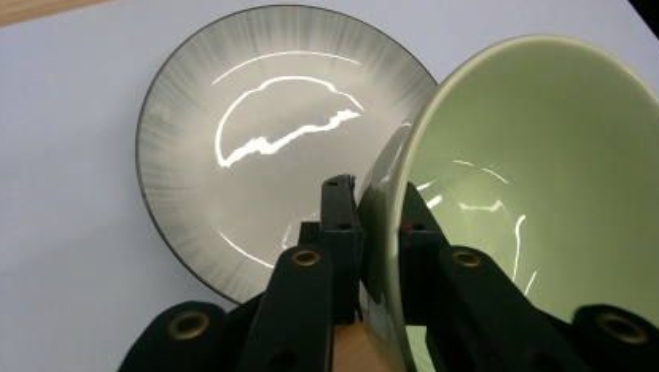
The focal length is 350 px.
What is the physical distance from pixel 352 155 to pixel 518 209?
9.8cm

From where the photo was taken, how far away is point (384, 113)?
231 mm

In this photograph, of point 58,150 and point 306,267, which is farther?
point 58,150

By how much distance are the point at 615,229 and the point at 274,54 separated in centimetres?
20.3

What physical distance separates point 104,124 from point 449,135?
183 millimetres

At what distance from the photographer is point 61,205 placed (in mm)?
173

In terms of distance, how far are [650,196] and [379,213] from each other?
127 mm

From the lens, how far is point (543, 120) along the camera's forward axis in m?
0.150

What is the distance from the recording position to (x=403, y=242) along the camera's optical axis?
0.077 m

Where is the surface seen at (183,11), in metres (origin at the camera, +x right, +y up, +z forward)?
(-0.094, 0.112, 0.222)

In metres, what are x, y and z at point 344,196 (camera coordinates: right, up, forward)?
(0.004, -0.003, 0.097)

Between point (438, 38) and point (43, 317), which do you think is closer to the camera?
point (43, 317)

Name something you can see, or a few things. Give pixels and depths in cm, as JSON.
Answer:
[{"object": "pale green bowl", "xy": [543, 170], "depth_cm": 16.8}]

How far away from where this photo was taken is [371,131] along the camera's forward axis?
22.7 centimetres

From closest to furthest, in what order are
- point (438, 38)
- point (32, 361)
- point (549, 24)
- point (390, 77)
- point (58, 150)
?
point (32, 361)
point (58, 150)
point (390, 77)
point (438, 38)
point (549, 24)

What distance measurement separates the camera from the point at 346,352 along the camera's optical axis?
0.616ft

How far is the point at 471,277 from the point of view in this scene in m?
0.066

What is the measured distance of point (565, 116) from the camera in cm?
14.3
